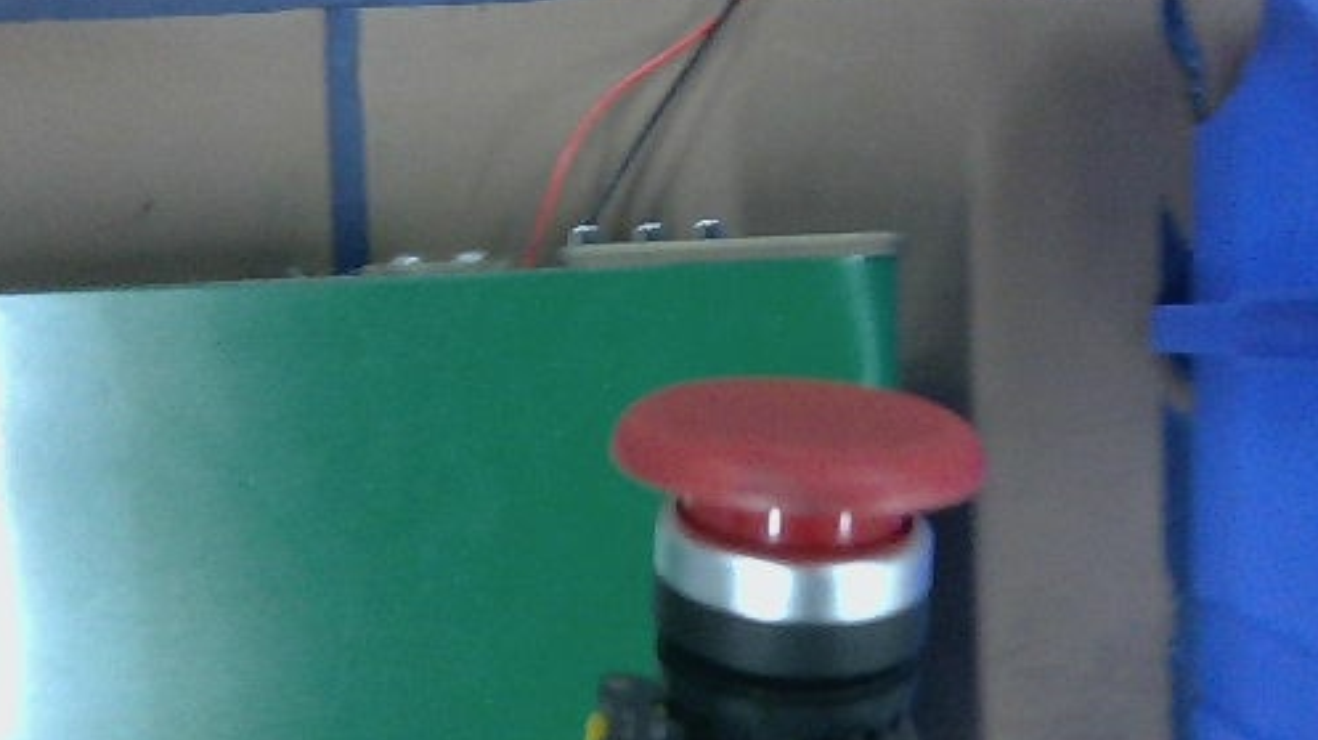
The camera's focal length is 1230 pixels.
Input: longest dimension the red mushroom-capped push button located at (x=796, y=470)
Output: ~39 mm
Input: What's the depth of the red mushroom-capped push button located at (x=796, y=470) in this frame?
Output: ~129 mm
